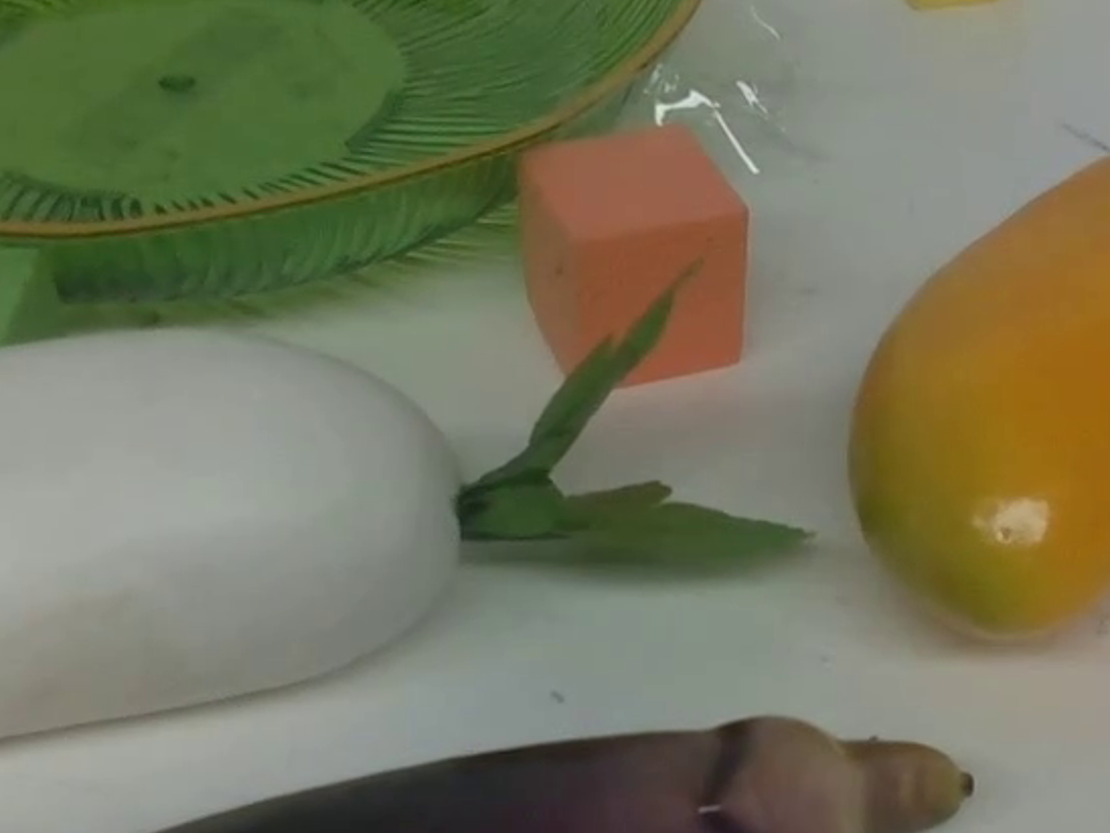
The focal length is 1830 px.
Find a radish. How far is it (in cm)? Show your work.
Position in the image: (84, 527)
Endpoints: (152, 330), (215, 700)
Apparent size = √((215 − 152)² + (700 − 330)²) = 375 px
Real size ≈ 5.8 cm
Distance from the camera = focal length × real size / apparent size = 1830 × 5.8 / 375 = 28.3 cm
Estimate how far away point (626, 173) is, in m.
0.341
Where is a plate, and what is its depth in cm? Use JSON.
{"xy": [193, 57], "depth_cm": 44.4}
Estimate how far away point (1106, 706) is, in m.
0.295
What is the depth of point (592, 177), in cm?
34.0
